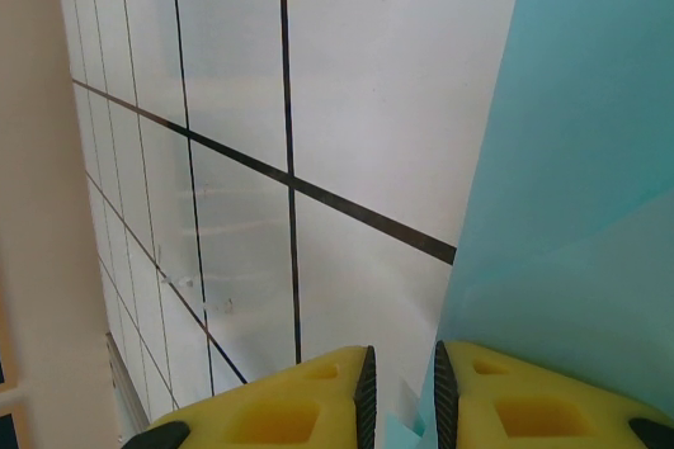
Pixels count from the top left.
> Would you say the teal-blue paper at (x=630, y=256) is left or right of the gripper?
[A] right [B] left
[A]
